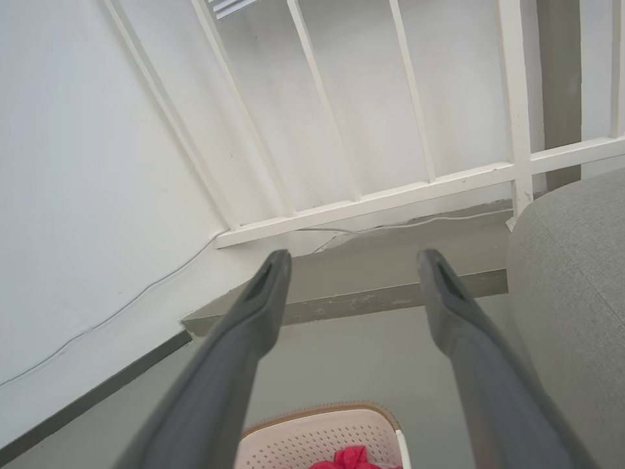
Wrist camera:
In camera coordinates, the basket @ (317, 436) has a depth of 0.495m.
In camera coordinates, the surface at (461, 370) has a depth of 0.071m.
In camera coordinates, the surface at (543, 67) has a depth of 0.769m.
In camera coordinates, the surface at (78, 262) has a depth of 0.857m.
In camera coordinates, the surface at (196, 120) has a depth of 0.894m.
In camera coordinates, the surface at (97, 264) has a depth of 0.878m.
